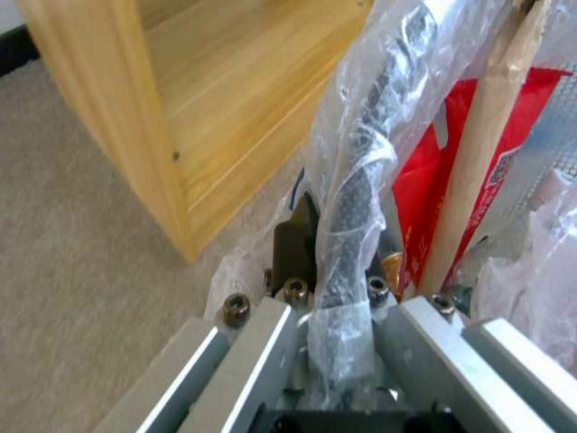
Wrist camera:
Q1. I want to know how far the spot at pixel (155, 270) is from the camera.
A1. 43.5cm

Q2. Does the spot at pixel (24, 354) fall at a range of less than 20cm from the camera? (Y/N)
A2. N

Q3. The spot at pixel (367, 286) is how far from the camera?
A3. 10.7cm

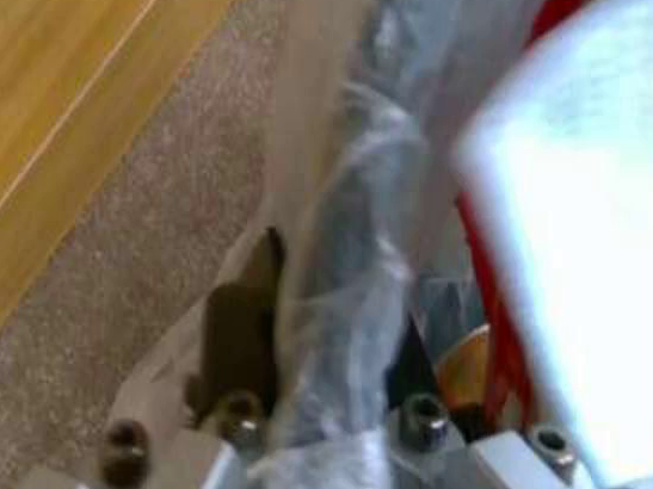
Q4. I want to know how far the spot at pixel (182, 19) is from the camera.
A4. 28.4cm

Q5. Does the spot at pixel (62, 233) fall at a range of less than 50cm from the camera? (Y/N)
A5. Y

Q6. The spot at pixel (226, 132) is how far from the camera?
A6. 33.5cm

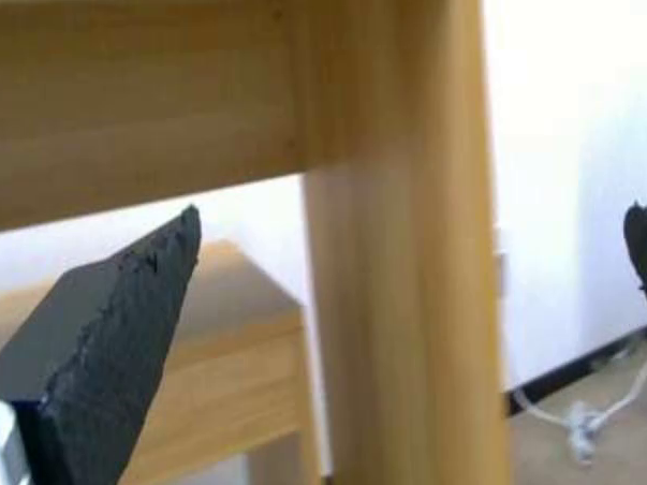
Q7. I want to know how far the spot at pixel (537, 435) is from the camera.
A7. 123.9cm

Q8. Does the spot at pixel (421, 228) fall at a range of less than 20cm from the camera? (Y/N)
A8. N

Q9. The spot at pixel (176, 48) is how far from the camera?
A9. 65.1cm

